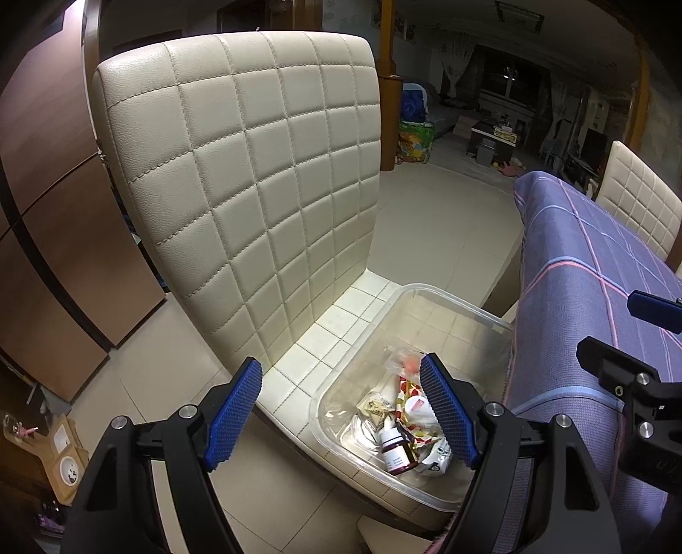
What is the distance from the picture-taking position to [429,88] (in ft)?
12.410

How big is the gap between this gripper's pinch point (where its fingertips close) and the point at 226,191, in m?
0.195

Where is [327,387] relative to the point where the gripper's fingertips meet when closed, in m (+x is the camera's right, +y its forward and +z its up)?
(-0.015, 0.135, -0.069)

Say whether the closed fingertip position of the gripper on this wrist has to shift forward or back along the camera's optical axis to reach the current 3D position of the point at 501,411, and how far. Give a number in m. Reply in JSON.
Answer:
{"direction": "back", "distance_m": 0.063}

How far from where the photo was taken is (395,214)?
164.4 cm

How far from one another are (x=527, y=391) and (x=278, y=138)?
1.148 feet

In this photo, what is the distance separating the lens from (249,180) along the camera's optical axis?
0.246 metres

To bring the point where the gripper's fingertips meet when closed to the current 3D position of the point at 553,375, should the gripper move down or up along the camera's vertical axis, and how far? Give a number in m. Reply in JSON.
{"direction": "down", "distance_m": 0.031}

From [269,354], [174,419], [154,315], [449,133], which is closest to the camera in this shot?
[174,419]

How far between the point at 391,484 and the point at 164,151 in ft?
1.146

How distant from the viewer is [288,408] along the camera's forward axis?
405mm

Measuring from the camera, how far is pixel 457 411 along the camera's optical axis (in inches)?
2.90

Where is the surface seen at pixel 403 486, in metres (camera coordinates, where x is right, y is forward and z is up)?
(0.058, 0.190, -0.186)

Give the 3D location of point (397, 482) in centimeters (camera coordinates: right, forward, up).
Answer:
(5.3, 19.5, -18.2)

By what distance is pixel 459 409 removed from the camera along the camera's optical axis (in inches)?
2.92

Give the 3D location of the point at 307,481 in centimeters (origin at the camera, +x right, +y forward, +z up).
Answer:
(-10.6, 65.2, -60.0)

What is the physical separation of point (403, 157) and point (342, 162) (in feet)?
7.627

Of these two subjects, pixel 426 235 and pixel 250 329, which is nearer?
pixel 250 329

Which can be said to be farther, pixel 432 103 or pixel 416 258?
pixel 432 103

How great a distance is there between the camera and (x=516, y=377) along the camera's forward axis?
0.197 meters

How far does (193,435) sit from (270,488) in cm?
82.8

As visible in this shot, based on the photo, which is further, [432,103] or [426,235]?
[432,103]

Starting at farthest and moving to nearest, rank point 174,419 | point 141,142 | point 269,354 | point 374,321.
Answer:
point 269,354 > point 374,321 > point 141,142 > point 174,419

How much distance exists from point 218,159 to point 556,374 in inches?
13.36

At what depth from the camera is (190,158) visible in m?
0.175

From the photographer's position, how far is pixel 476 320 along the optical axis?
35.1cm

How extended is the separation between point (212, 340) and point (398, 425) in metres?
0.280
